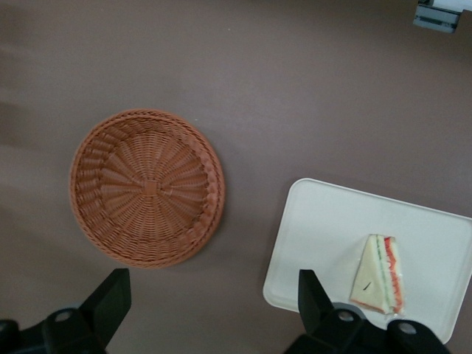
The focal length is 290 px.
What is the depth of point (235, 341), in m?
0.590
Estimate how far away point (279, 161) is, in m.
0.558
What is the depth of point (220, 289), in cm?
58.4
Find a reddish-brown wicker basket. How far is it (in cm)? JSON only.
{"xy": [148, 182], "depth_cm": 55.8}
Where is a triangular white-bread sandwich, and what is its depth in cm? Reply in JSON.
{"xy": [377, 287], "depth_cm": 50.5}
